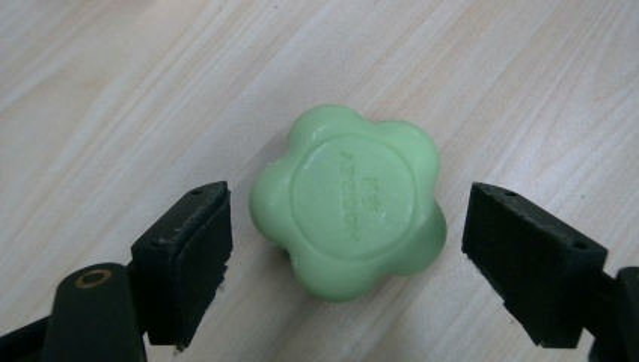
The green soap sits 0.099m from the camera.
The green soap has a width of 0.060m.
